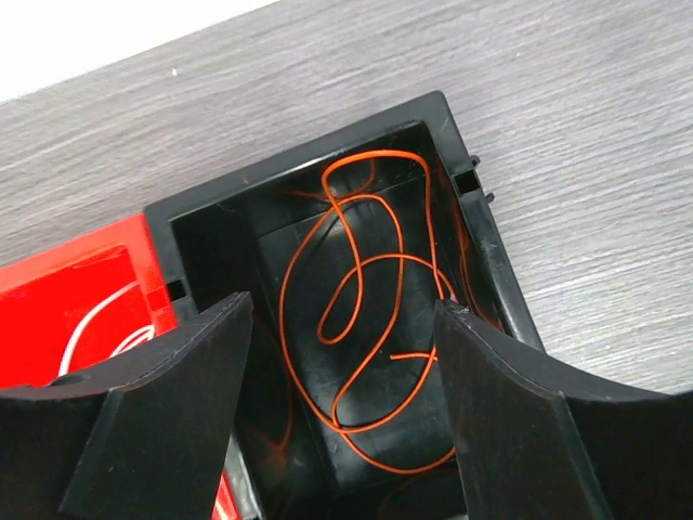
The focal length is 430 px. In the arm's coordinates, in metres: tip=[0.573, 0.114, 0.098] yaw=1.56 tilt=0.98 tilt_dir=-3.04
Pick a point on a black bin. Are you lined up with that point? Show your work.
Black bin: at (227, 235)
Where the gripper would land if lowered straight down: (365, 308)
Offset right in the picture ≈ -0.057 m
Offset up in the picture ≈ 0.032 m
Picture right, in the arm's axes = (cos(yaw), sin(yaw)) = (cos(1.56), sin(1.56)) = (0.011, 1.000)
Picture up, in the arm's axes = (-sin(yaw), cos(yaw)) = (-1.000, 0.011)
Move = offset right * picture right + offset up * picture up = -0.057 * (0.011, 1.000) + 0.032 * (-1.000, 0.011) = (-0.033, -0.057) m
New position = tip + move = (0.573, 0.114) + (-0.033, -0.057) = (0.540, 0.057) m
Distance to move = sqrt((-0.033)^2 + (-0.057)^2) = 0.066 m
Lined up (within 0.02 m)? 0.066 >= 0.02, so no
